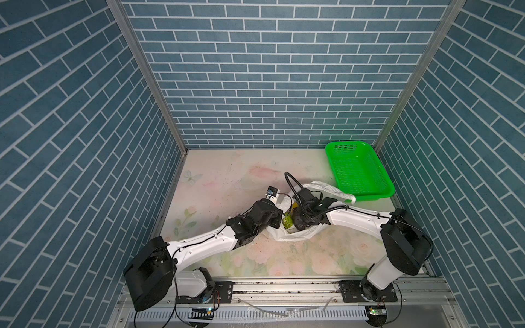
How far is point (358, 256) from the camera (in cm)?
84.8
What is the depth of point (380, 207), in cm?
99.3
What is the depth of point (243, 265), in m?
0.818
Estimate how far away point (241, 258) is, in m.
0.834
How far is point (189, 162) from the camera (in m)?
1.178
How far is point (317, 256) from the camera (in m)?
0.841
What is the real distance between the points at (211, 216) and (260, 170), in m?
0.363
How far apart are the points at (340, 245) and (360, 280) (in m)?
0.190
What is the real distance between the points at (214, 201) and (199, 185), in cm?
14.3
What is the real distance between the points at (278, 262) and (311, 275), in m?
0.140
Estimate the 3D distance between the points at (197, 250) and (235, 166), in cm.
70.9
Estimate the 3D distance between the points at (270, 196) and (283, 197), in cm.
9.6
